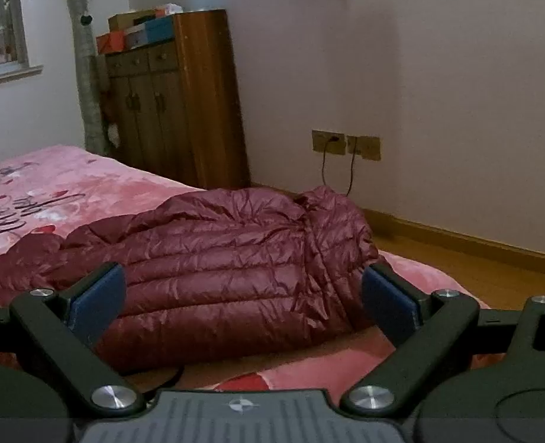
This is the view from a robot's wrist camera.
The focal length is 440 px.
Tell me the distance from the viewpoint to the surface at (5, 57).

It's about 2.230m away.

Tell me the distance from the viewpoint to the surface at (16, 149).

It's about 2.324m away.

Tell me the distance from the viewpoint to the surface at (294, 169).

It's about 1.863m away.

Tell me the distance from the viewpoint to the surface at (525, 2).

It's about 0.901m away.

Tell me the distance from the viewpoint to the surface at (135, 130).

It's about 2.325m away.

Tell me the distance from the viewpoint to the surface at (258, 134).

It's about 1.956m away.

